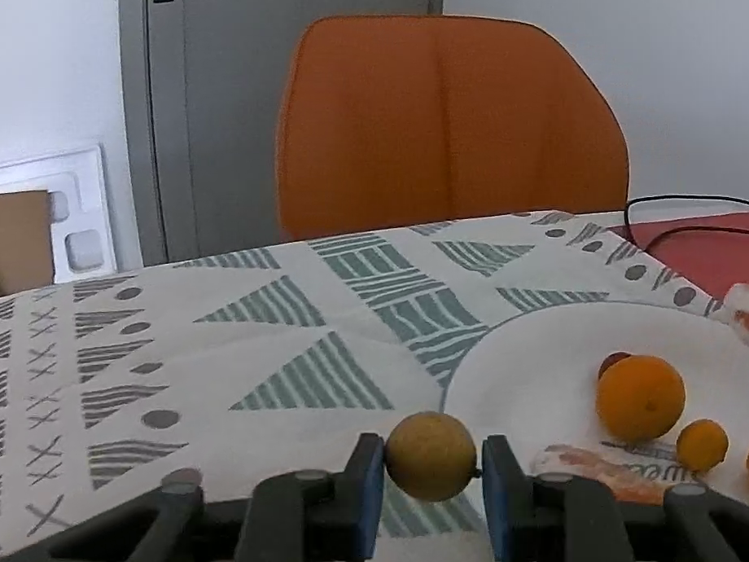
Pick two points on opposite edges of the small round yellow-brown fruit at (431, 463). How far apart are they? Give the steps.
Real size ~ 2.2 cm
Endpoints: (431, 411), (431, 501)
Size in pixels = 501 - 411 = 90 px
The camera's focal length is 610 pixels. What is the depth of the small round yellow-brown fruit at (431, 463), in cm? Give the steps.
Distance from the camera = focal length * real size / size in pixels = 610 * 2.2 / 90 = 14.9 cm
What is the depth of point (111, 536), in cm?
7.8
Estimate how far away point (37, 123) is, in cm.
123.1
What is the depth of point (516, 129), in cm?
76.7
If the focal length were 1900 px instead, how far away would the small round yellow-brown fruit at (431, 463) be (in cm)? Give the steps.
Distance from the camera = focal length * real size / size in pixels = 1900 * 2.2 / 90 = 46.4 cm
